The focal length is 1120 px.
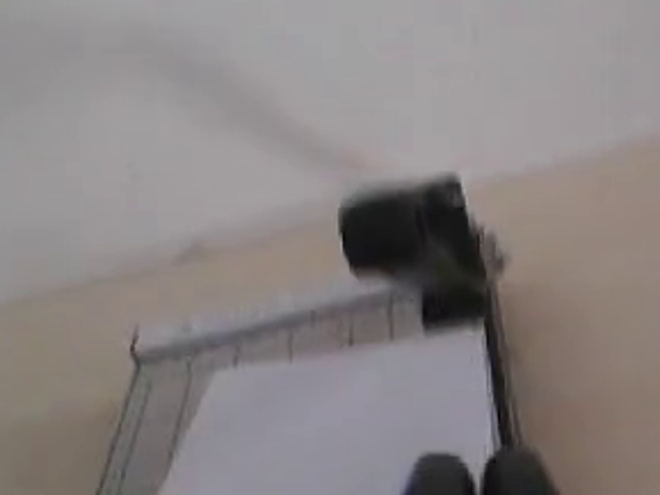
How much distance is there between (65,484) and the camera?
22.25 inches

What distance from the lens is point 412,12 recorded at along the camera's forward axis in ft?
2.041

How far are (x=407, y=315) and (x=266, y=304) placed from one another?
0.257ft

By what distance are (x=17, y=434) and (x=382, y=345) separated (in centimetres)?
22.3

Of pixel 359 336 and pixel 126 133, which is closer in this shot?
pixel 359 336

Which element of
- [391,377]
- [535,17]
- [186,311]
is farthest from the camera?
[186,311]

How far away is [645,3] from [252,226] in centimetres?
27.5

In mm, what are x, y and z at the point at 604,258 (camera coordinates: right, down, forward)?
(139, 6, 562)

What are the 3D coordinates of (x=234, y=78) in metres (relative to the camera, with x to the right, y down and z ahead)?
(-0.054, -0.097, 0.654)

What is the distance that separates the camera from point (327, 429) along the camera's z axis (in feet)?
1.534

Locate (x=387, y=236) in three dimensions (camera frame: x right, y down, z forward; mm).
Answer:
(23, -5, 446)

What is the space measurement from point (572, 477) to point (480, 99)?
27.2 centimetres

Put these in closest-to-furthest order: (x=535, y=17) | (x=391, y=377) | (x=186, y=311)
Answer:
1. (x=391, y=377)
2. (x=535, y=17)
3. (x=186, y=311)

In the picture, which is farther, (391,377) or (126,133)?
(126,133)

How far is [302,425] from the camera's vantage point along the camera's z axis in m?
0.475

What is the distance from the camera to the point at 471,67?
0.638 meters

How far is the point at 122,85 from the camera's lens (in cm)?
66.2

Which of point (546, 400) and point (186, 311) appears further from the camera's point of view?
point (186, 311)

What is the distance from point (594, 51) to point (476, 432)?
0.283m

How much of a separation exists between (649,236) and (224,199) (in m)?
0.267

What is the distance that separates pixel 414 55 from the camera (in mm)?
637

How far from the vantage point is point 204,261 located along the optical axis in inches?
27.85

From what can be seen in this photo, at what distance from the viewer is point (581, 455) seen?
453 millimetres
